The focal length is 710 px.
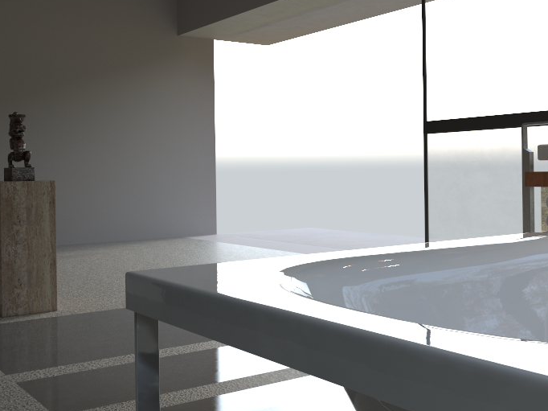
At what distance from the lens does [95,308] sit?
3.86m

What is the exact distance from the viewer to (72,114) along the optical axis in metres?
7.40

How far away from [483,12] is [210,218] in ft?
12.4

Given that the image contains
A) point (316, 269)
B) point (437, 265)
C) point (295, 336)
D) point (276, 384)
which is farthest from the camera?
point (276, 384)

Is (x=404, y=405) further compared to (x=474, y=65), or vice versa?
(x=474, y=65)

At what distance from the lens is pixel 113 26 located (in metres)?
7.63

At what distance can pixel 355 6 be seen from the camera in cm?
681

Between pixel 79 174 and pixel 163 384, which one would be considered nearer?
pixel 163 384

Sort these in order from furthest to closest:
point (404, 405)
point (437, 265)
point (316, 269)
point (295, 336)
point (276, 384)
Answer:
point (276, 384) > point (437, 265) > point (316, 269) > point (295, 336) > point (404, 405)

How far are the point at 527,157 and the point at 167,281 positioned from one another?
322 centimetres

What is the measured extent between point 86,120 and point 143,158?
2.55ft

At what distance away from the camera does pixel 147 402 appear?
1632 mm

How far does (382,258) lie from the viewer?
1868mm

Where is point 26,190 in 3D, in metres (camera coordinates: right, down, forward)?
(-1.30, -0.08, 3.68)

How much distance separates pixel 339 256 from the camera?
183 centimetres

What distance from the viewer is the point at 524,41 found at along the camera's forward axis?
7.05 meters

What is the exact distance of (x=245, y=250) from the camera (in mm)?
6676

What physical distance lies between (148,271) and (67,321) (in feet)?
6.93

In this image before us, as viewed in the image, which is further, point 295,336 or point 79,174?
point 79,174

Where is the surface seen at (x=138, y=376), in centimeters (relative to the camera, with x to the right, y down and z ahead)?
(-31, 38, 162)

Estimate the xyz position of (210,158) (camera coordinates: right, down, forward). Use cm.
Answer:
(-76, -56, 840)

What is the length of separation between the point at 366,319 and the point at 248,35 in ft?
24.4

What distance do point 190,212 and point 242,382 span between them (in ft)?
19.3
